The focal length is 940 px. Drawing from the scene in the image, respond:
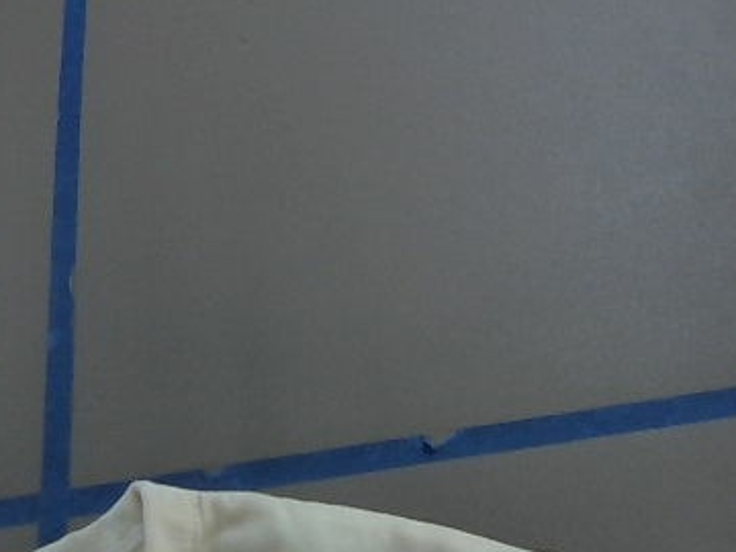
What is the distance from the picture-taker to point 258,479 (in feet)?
1.047

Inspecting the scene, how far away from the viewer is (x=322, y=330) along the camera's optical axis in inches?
13.35

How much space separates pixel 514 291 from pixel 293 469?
0.322ft

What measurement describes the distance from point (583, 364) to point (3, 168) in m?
0.245

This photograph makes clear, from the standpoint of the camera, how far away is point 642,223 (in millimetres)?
336

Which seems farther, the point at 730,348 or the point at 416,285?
the point at 416,285

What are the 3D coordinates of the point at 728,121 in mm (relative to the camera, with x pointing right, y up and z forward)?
(136, 58, 349)

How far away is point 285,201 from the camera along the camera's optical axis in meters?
0.366

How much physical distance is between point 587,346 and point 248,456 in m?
0.121

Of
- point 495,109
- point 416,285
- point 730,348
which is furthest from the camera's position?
point 495,109

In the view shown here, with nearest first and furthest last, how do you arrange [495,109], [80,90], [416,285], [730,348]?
1. [730,348]
2. [416,285]
3. [495,109]
4. [80,90]

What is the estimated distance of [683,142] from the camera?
13.72 inches

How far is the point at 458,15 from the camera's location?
393mm

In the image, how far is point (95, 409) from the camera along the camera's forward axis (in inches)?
13.39

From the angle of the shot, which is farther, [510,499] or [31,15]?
[31,15]

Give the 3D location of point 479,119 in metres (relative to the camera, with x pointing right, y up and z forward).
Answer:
(0.044, 0.061, 0.368)

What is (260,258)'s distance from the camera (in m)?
0.356

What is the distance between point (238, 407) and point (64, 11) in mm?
209

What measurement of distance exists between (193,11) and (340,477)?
219mm

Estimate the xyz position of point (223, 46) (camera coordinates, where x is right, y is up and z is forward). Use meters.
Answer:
(-0.060, 0.097, 0.405)

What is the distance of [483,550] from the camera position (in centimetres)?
29.2

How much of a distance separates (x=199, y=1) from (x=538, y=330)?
0.213 metres

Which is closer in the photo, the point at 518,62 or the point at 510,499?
the point at 510,499
